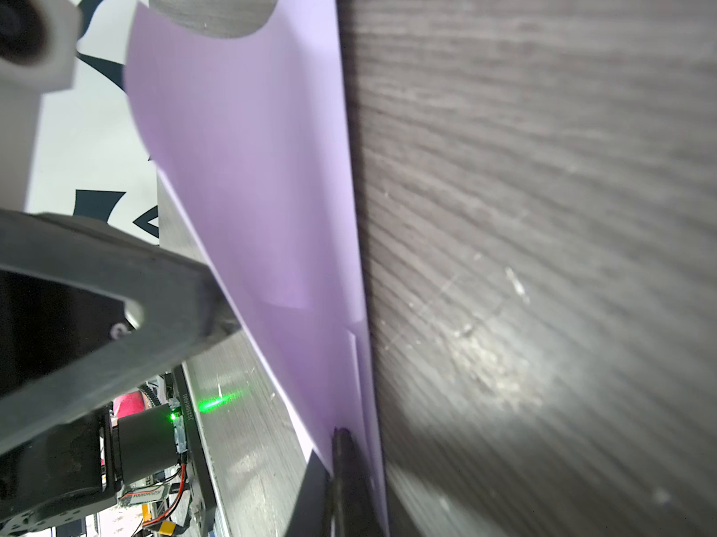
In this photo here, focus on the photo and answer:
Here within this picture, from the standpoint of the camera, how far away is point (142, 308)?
2.69 inches

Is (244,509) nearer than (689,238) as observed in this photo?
No

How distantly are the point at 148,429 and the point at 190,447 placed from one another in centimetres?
4.9

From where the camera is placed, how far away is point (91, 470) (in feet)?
0.826

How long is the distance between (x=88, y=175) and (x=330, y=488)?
544 millimetres

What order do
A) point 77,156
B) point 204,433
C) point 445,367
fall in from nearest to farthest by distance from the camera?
point 445,367 → point 204,433 → point 77,156

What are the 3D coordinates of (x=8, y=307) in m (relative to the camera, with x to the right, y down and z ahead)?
(-0.093, 0.010, 0.074)

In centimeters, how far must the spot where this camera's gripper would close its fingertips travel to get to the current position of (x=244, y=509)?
16.3

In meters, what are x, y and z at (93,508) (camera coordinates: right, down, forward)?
(-0.245, 0.208, 0.260)

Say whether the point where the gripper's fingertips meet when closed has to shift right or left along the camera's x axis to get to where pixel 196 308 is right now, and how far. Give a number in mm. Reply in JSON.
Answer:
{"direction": "left", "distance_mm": 31}

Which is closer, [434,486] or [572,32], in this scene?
[572,32]

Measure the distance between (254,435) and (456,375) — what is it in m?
0.149

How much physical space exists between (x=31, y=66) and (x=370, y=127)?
11.3 cm

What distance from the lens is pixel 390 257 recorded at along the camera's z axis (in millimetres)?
74

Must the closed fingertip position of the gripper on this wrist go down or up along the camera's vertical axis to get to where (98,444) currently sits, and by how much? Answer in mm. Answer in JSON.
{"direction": "down", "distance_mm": 105}

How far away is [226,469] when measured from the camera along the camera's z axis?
0.754 feet

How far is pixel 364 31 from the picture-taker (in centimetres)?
7.0

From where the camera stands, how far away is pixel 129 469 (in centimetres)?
27.8

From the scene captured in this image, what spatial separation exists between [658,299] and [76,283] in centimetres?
10.6

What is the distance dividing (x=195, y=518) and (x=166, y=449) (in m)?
0.069

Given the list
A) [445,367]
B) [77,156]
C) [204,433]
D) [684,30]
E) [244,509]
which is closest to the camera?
[684,30]

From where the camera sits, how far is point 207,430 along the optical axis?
27.2cm

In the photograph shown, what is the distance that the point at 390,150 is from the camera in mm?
69

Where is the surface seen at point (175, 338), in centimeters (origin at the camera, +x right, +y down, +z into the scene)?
(-4.4, 1.6, 6.9)

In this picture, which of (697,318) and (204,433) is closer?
(697,318)

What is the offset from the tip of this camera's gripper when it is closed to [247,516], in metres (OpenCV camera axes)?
(-0.066, 0.102, 0.100)

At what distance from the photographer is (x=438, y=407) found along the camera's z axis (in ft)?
0.221
